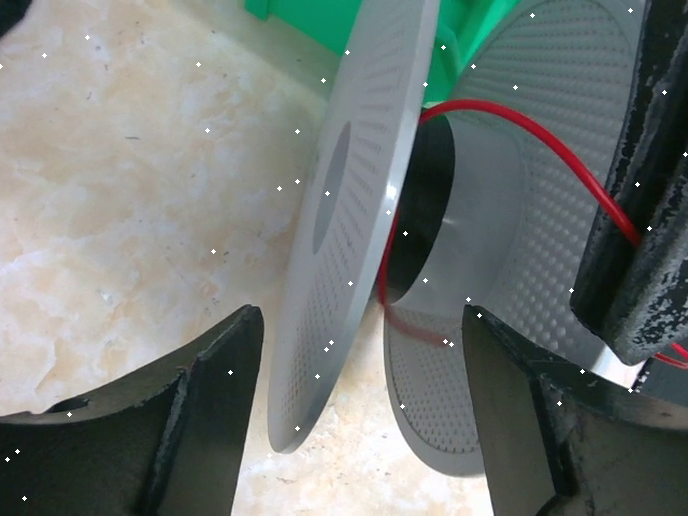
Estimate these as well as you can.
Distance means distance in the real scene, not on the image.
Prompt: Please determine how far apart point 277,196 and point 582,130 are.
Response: Around 18.8 centimetres

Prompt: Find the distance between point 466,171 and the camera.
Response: Around 16.4 centimetres

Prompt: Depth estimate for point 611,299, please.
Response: Around 8.2 centimetres

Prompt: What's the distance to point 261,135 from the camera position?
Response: Around 28.7 centimetres

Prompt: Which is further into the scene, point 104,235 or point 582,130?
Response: Point 104,235

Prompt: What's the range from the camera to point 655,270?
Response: Around 7.3 centimetres

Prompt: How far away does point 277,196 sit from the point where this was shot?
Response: Around 28.5 centimetres

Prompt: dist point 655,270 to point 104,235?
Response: Around 26.3 centimetres

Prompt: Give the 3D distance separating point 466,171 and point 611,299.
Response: Around 9.0 centimetres

